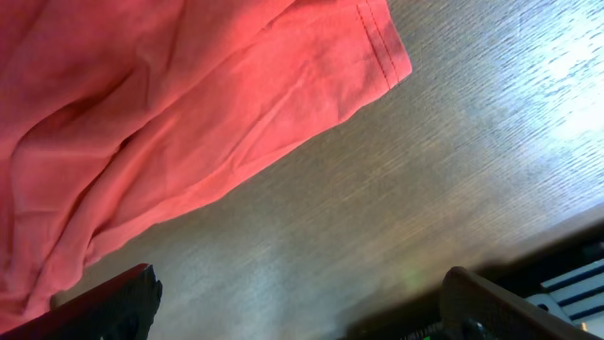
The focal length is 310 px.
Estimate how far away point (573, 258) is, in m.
0.225
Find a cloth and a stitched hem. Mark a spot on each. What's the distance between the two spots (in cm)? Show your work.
Cloth: at (164, 93), depth ~ 17.7 cm
Stitched hem: at (389, 50), depth ~ 17.2 cm
Gap in the image plane ~ 13.1 cm
Depth gap = 17.7 - 17.2 = 0.5 cm
Total distance = sqrt(gap in the image plane**2 + depth gap**2) = sqrt(13.1**2 + 0.5**2) = 13.1 cm
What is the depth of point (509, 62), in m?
0.176
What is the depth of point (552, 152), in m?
0.198
